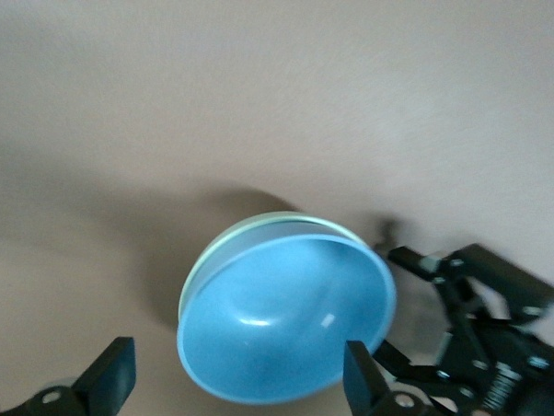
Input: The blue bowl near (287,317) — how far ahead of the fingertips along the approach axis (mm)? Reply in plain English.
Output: Roughly 108 mm.
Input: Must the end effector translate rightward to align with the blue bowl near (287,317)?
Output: Yes
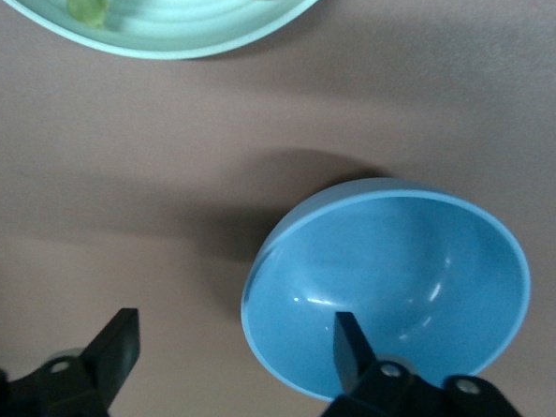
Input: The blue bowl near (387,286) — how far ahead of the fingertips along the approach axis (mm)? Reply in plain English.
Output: Roughly 64 mm.
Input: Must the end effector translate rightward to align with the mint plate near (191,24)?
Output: No
